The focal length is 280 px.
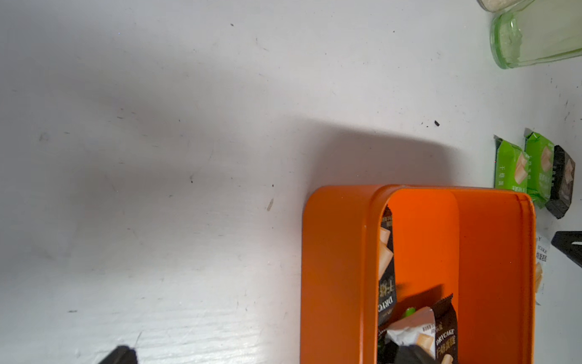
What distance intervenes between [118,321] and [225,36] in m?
0.152

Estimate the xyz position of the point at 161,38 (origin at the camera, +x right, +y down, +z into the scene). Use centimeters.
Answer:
(-6.7, -6.9, 14.4)

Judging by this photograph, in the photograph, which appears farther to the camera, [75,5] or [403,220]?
[403,220]

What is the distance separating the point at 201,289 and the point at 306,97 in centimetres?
13.0

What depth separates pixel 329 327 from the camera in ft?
0.522

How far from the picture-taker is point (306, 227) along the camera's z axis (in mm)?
183

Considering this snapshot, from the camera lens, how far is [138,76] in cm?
13.8

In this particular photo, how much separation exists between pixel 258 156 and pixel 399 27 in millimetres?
169

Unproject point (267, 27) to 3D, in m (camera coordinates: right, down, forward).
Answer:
(-0.015, -0.089, 0.179)

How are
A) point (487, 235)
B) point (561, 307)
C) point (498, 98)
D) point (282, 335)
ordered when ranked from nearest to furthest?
point (282, 335) < point (487, 235) < point (498, 98) < point (561, 307)

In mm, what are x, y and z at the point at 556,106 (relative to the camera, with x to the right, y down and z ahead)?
(368, -97, 431)

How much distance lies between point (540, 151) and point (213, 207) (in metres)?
0.398

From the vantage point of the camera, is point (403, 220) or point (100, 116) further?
point (403, 220)

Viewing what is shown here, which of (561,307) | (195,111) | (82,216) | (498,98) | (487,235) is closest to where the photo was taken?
(82,216)

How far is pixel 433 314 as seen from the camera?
0.216m

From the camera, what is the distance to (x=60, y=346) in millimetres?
116

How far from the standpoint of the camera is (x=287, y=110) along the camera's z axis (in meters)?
0.185

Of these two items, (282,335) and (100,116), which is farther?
(282,335)

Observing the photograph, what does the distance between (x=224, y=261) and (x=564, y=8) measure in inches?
14.03

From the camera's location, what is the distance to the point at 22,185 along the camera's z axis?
0.365 ft

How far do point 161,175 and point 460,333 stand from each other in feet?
0.970

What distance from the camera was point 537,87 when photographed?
397mm

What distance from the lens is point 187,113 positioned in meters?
0.150
